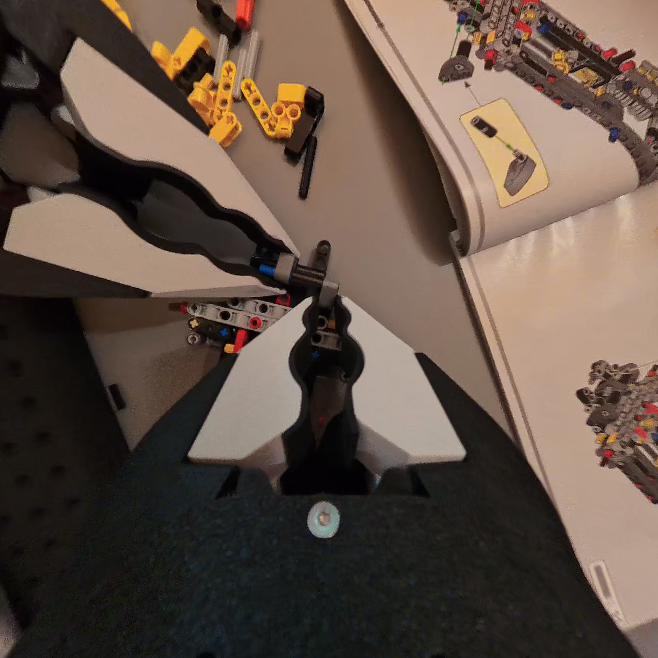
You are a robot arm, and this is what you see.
(1) I'm trying to figure out how much farther back the spot at (x=551, y=363) is than the spot at (x=233, y=606). Any idea? Measure in inches. No need to be exact. Leave out the unit.
Solution: 5
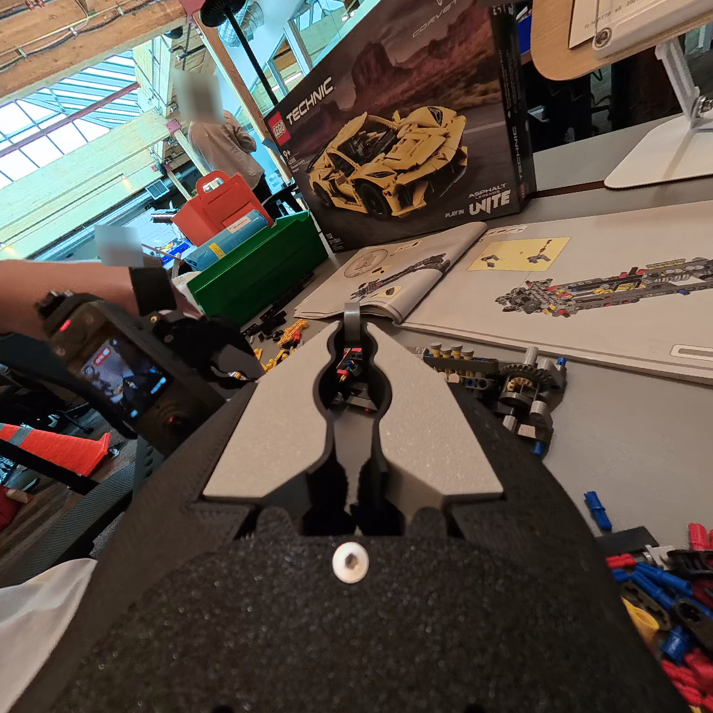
(2) I'm trying to figure out how much farther back the spot at (x=52, y=239) is than the spot at (x=632, y=2). Any idea? Measure in inches. No need to be exact. Leave out the unit.
Solution: 183
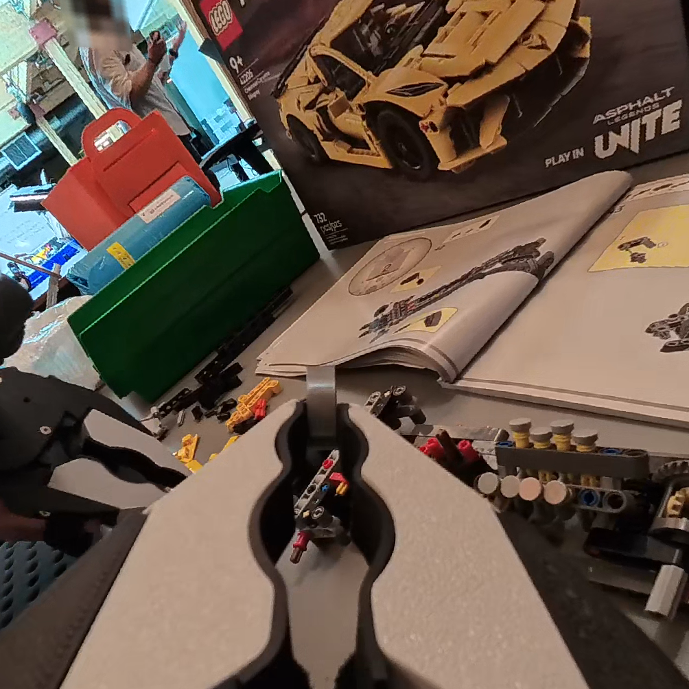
(3) I'm trying to figure out how much farther back the spot at (x=401, y=269) is than the spot at (x=571, y=194). Any idea? Measure in inches. No need to be exact. Leave out the unit.
Solution: 4
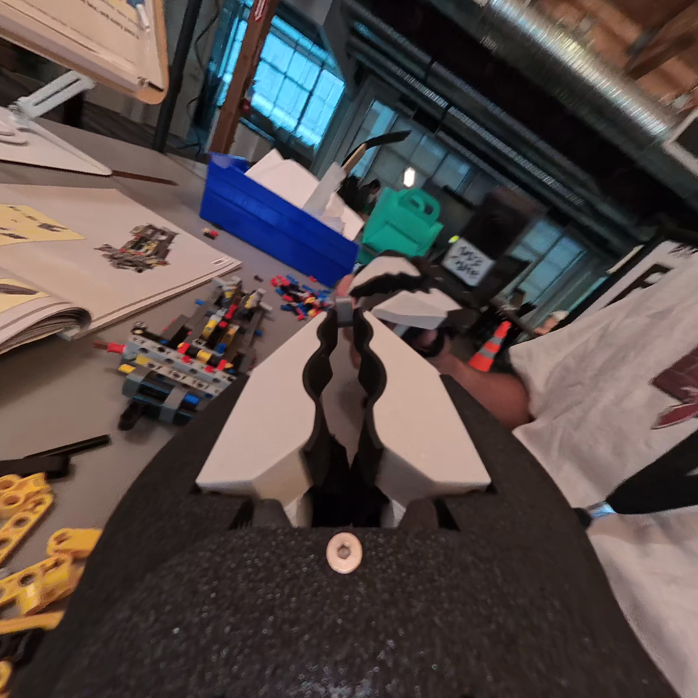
(4) I'm trying to figure out how much farther back the spot at (x=24, y=232) is than the spot at (x=41, y=441). Any idea? Measure in inches. No need to be exact. Leave out the unit.
Solution: 4
